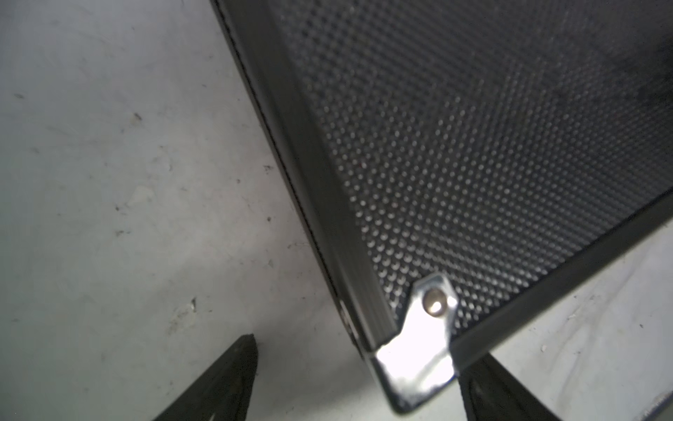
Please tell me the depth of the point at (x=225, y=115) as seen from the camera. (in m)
Its depth is about 0.092 m.

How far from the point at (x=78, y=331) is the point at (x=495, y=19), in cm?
Best guess: 16.4 cm.

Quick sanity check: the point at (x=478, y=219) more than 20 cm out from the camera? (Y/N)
N

